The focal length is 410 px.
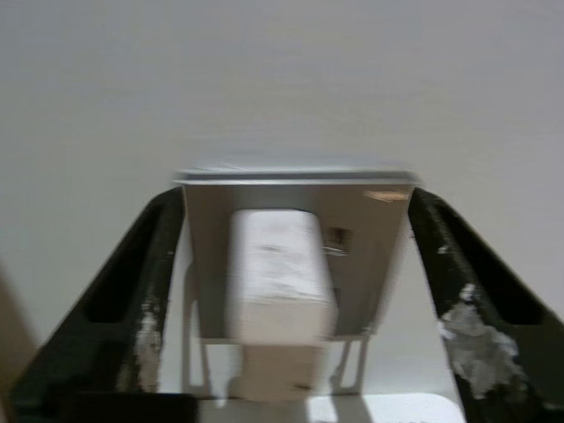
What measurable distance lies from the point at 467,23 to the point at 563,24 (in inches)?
1.21

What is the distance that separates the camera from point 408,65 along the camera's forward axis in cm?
13.5

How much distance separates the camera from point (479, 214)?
16.7cm

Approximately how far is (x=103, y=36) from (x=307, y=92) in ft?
0.222

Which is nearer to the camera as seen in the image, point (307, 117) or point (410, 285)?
point (307, 117)

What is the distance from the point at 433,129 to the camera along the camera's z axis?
0.147 meters

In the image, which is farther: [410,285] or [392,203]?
[410,285]

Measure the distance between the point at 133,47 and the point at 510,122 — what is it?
0.432 ft

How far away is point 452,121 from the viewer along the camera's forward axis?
14.6cm

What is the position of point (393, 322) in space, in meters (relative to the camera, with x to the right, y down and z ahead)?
(0.055, 0.055, 0.200)

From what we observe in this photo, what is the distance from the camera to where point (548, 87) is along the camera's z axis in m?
0.142

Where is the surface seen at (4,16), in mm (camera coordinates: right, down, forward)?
(-86, -60, 121)

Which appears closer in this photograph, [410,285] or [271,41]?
[271,41]

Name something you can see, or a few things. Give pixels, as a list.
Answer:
- adapter (281, 272)

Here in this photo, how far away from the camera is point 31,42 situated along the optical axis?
12.5cm

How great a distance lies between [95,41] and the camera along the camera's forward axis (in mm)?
126

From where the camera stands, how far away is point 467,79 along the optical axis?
0.139 m

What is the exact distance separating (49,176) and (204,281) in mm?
71
